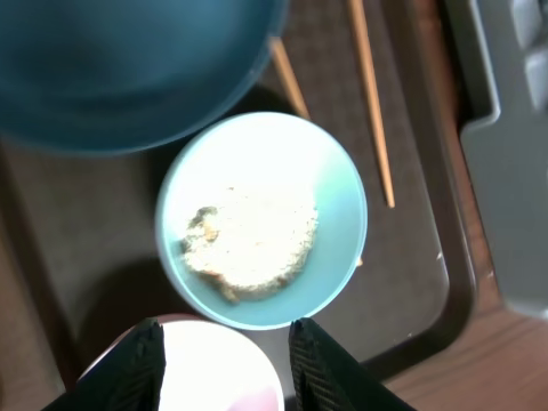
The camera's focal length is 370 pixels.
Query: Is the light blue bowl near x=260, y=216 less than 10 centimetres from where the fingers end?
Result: nope
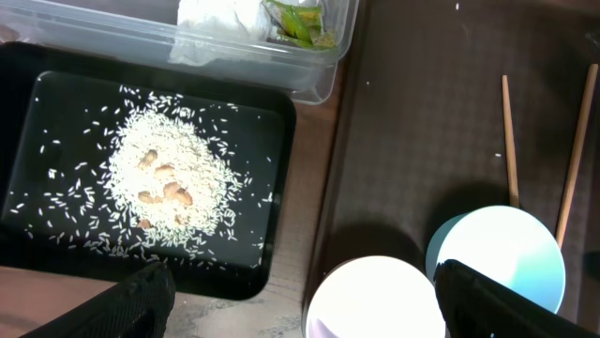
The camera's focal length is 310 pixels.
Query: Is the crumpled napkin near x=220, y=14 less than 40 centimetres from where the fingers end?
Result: yep
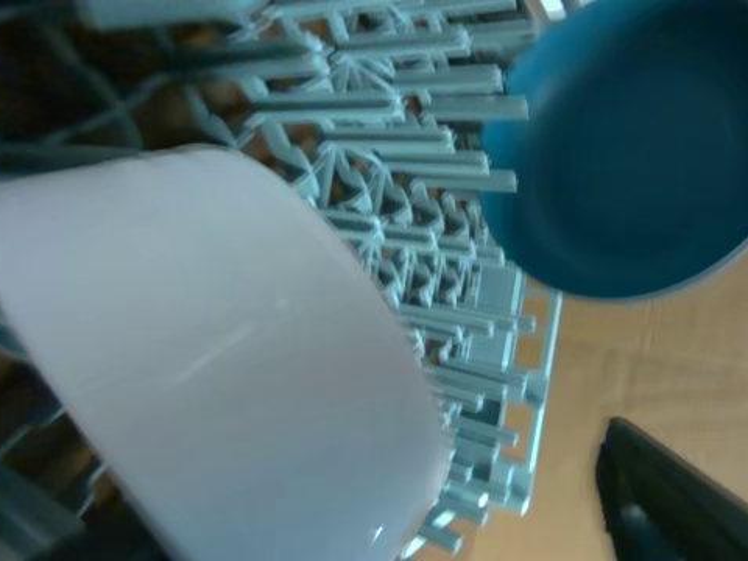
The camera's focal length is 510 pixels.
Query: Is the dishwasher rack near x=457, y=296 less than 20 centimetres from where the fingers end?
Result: nope
